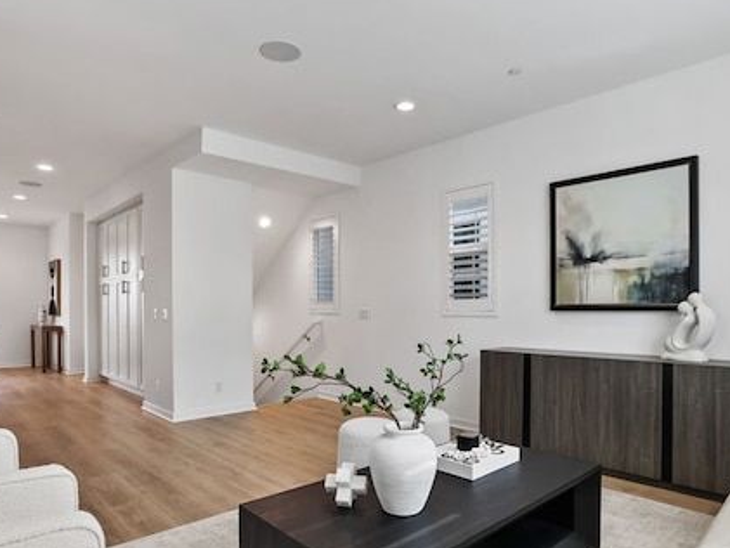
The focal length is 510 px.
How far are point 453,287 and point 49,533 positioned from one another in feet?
13.3

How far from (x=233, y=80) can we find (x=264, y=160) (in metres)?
1.39

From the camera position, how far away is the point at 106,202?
6780 mm

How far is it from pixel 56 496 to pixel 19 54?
2852mm

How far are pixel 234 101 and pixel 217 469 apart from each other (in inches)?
107

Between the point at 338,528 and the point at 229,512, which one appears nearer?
the point at 338,528

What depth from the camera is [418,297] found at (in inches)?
201

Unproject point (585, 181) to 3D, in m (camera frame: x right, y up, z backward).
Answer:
(1.68, 0.71, -3.91)

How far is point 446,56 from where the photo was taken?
10.7 ft

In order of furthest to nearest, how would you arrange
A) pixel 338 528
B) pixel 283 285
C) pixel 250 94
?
pixel 283 285 > pixel 250 94 > pixel 338 528

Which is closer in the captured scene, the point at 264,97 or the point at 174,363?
the point at 264,97

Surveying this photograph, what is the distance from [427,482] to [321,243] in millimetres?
4889

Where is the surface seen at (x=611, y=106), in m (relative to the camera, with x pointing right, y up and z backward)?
(1.84, 1.24, -3.83)

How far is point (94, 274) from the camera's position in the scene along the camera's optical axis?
303 inches

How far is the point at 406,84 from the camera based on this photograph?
12.1ft

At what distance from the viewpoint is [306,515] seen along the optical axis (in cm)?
168

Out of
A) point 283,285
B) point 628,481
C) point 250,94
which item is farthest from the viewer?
point 283,285

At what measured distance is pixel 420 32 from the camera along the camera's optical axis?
2975mm

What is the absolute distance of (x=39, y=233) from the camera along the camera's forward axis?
385 inches

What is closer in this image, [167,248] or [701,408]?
[701,408]

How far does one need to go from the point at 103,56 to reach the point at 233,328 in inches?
116

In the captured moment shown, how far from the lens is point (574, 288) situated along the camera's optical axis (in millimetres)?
3920

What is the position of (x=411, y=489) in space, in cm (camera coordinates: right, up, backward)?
(15, -72, -165)
